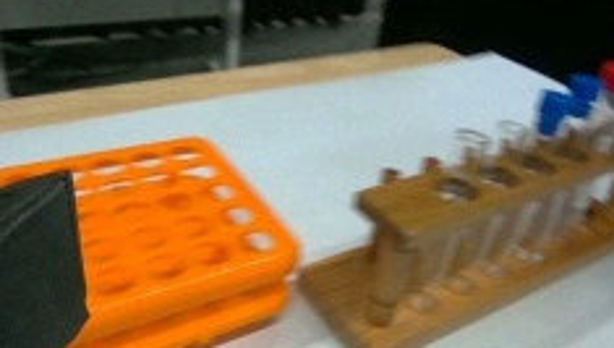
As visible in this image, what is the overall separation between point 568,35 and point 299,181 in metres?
1.018

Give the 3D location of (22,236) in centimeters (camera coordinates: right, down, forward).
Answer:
(-3.4, 0.7, 6.7)

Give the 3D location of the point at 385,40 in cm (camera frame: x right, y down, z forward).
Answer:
(23.7, -40.2, 171.1)

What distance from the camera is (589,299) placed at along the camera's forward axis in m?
0.343

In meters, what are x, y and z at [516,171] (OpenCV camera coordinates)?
(0.106, -0.001, 0.286)

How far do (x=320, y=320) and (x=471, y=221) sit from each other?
3.90 inches

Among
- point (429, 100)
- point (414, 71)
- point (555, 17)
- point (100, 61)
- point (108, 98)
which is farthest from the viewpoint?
point (100, 61)

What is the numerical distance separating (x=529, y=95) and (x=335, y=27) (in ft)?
7.145

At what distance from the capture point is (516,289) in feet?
1.056

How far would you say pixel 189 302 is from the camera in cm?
24.5

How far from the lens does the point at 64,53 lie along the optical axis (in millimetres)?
2032

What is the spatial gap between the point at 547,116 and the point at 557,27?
107.2 cm

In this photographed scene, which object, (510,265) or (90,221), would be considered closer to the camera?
(90,221)

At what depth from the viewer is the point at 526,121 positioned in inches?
21.94

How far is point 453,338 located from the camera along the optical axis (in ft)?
0.987

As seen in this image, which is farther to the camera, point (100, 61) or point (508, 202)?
point (100, 61)

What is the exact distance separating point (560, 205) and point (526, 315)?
0.219 feet

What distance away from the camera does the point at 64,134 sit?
427 millimetres

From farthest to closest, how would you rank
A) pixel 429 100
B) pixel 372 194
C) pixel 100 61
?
1. pixel 100 61
2. pixel 429 100
3. pixel 372 194

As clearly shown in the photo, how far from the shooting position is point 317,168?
16.94 inches

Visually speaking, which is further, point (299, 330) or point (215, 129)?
point (215, 129)

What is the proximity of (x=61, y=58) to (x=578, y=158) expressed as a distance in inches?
79.12

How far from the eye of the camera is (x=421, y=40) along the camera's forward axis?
162.4cm
